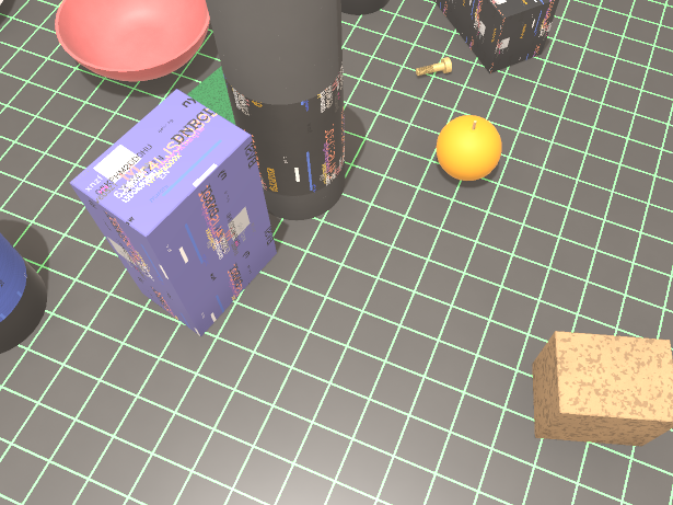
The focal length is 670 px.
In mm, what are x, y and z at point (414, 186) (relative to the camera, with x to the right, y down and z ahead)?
(73, -61, 623)

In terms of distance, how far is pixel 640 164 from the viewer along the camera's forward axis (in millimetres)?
630

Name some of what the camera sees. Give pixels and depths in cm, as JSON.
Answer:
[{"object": "bowl", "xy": [134, 21], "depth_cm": 72.6}, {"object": "bolt", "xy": [436, 67], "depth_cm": 68.0}, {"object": "box", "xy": [604, 389], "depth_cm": 45.2}]

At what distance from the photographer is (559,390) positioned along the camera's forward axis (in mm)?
453

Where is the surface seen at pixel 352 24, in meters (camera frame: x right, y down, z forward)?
(0.018, -0.245, 0.725)

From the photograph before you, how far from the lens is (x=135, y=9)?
2.379 feet

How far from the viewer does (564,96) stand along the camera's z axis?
2.204 feet

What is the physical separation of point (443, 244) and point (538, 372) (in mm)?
143

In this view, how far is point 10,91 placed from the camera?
0.689 metres

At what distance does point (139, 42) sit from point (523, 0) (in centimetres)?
39.1

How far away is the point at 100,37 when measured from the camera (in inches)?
27.90

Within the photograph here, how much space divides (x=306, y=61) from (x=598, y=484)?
0.372m

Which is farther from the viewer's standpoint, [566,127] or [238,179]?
[566,127]

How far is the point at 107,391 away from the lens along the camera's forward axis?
538mm

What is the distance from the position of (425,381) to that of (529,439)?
91mm

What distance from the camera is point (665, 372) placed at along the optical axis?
1.496ft
